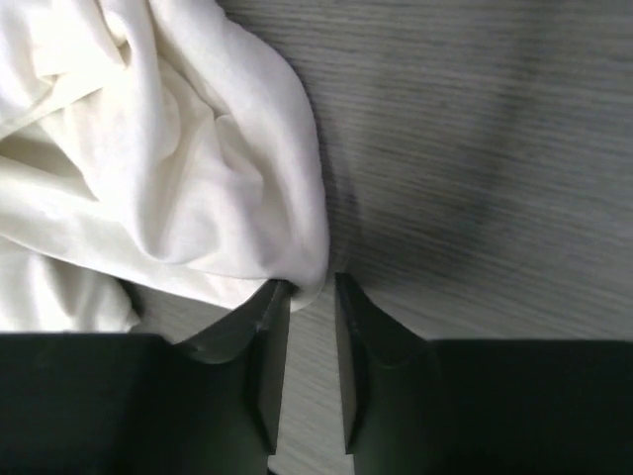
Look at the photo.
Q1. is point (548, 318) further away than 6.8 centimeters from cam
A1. Yes

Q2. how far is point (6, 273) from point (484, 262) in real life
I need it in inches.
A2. 8.5 inches

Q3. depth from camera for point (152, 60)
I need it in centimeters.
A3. 12.4 centimeters

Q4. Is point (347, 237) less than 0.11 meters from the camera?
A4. No

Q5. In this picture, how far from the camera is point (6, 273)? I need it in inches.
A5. 7.4 inches

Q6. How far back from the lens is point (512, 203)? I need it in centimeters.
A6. 11.1 centimeters

